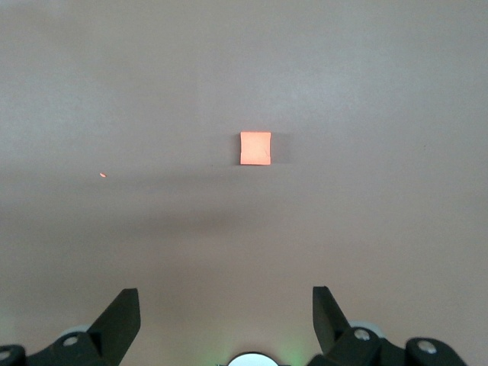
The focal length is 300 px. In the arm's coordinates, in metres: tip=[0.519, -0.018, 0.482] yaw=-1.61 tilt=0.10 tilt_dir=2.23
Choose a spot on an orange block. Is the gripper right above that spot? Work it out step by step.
Orange block: pixel (255, 142)
Going straight down, the gripper lands at: (256, 170)
Gap right in the picture ~ 0.000 m
Gap up in the picture ~ 0.063 m
Picture right, in the arm's axes = (cos(yaw), sin(yaw)) = (cos(-1.61), sin(-1.61)) = (-0.039, -0.999)
Picture up, in the arm's axes = (-sin(yaw), cos(yaw)) = (0.999, -0.039)
Move = gap right * picture right + gap up * picture up = 0.000 * (-0.039, -0.999) + 0.063 * (0.999, -0.039) = (0.063, -0.002) m
Target = tip + move = (0.519, -0.018) + (0.063, -0.002) = (0.582, -0.020) m
Distance to move = sqrt(0.063**2 + (-0.002)**2) = 0.063 m
Lined up (within 0.02 m)? 0.063 >= 0.02, so no
